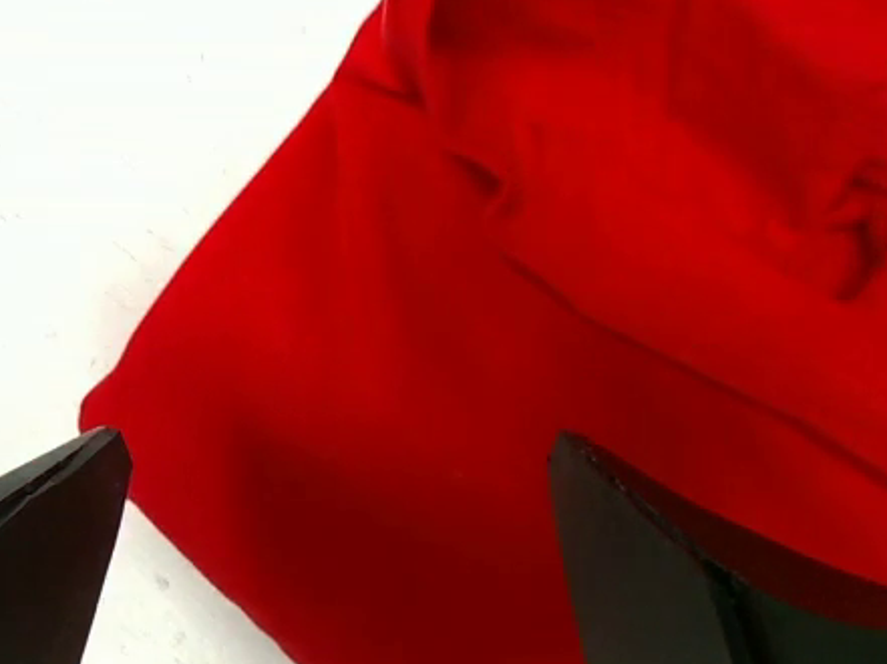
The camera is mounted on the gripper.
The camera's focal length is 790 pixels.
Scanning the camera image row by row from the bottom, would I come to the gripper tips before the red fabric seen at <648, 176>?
yes
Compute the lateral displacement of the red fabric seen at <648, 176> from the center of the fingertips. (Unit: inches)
right 2.8
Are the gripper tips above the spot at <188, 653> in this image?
yes
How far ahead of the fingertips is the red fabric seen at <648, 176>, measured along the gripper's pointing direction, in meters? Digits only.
0.070
